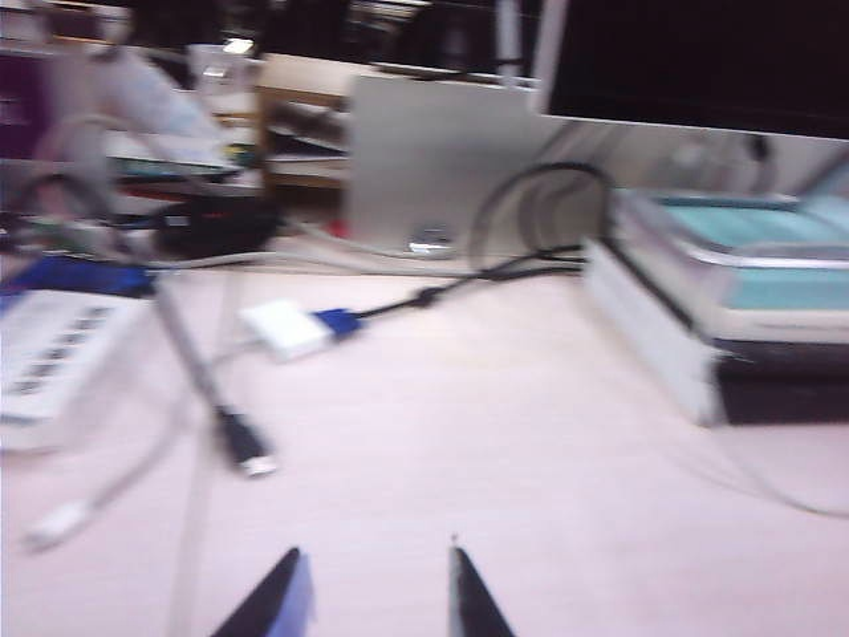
Along the approach direction, how far is the white adapter block seen at (285, 328) past the fingertips? Measure in centimetres.
31.6 centimetres
With respect to the gripper, is the white adapter block seen at (285, 328) located on the left or on the right?
left
